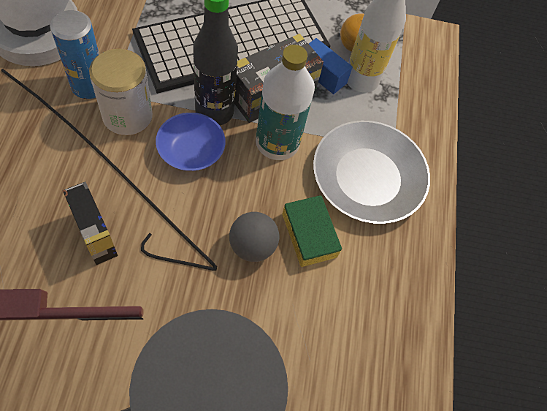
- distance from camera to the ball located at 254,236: 0.706 meters
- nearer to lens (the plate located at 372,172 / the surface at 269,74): the surface at 269,74
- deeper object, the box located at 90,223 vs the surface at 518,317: the surface at 518,317
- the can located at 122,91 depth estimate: 0.733 meters
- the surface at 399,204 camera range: 0.811 meters
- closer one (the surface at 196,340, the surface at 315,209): the surface at 196,340
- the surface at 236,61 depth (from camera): 0.752 meters
